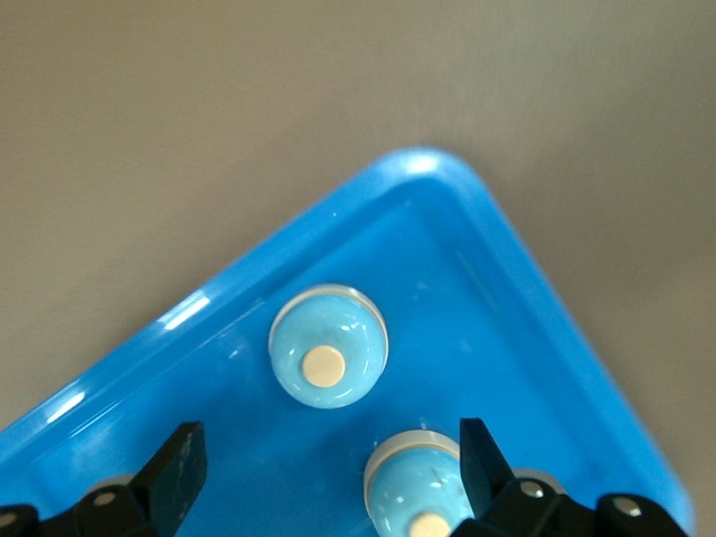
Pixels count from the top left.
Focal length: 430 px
**Depth of the spot at pixel 563,384 from the viewer in mm? A rough figure will do. Tell me briefly.**
About 231 mm from the camera.

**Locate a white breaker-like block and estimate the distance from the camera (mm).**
I don't see the white breaker-like block anywhere in the frame.

**Determine whether the spot at pixel 329,477 is located at a distance greater than 100 mm from the camera.**
Yes.

**Point to the tray, then give the depth in mm.**
537,302, 213 mm

